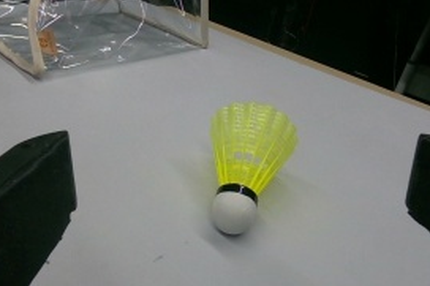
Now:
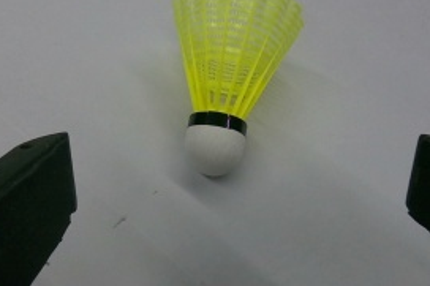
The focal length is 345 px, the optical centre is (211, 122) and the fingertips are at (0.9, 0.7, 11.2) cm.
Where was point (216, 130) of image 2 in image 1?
[237, 195]
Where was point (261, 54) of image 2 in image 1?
[269, 152]
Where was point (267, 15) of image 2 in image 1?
[274, 128]
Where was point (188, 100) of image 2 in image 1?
[216, 180]
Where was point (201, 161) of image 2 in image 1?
[224, 217]
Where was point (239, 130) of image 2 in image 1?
[253, 199]
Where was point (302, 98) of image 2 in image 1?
[298, 197]
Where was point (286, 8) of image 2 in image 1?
[287, 126]
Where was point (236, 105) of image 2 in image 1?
[252, 181]
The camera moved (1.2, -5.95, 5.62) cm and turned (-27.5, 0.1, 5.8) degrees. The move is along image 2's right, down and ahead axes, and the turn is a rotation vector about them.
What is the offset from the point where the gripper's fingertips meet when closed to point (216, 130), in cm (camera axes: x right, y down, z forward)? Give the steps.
Match in image 1: (237, 195)
Lens distortion: small
Without the rotation = (237, 195) rotated by (27.5, -0.1, -5.8) degrees = (236, 23)
Disparity in y = 23 - 130 = -107 px
Pixels from centre = 23 - 122 = -99 px
Depth = (focal length * move down - pixels from centre * move ahead) / disparity = (345 * (-5.95) - (-99) * 5.62) / (-107) = (-2052.75 - (-556.38)) / (-107) = -1496.37 / (-107) = 14.0 cm
Right of the camera = (x - centre x) * depth / focal length = (216 - 211) * 14.0 / 345 = 0.2 cm
Down from the camera = (y - centre y) * depth / focal length = (130 - 122) * 14.0 / 345 = 0.3 cm
Offset = (right, down, depth) - fingertips = (0.2, 0.3, 14.0) - (0.9, 0.7, 11.2) = (-0.7, -0.4, 2.8) cm
Would the fingertips close on that exact spot? no
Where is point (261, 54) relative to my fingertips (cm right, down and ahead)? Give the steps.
Match in image 1: (269, 152)
Lens distortion: small
Without the rotation = (269, 152) rotated by (27.5, -0.1, -5.8) degrees = (267, -28)
Disparity in y = -28 - 54 = -82 px
Pixels from centre = -28 - 122 = -150 px
Depth = (focal length * move down - pixels from centre * move ahead) / disparity = (345 * (-5.95) - (-150) * 5.62) / (-82) = (-2052.75 - (-843)) / (-82) = -1209.75 / (-82) = 14.8 cm
Right of the camera = (x - centre x) * depth / focal length = (261 - 211) * 14.8 / 345 = 2.1 cm
Down from the camera = (y - centre y) * depth / focal length = (54 - 122) * 14.8 / 345 = -2.9 cm
Offset = (right, down, depth) - fingertips = (2.1, -2.9, 14.8) - (0.9, 0.7, 11.2) = (1.2, -3.6, 3.6) cm
Would the fingertips close on that exact spot? no
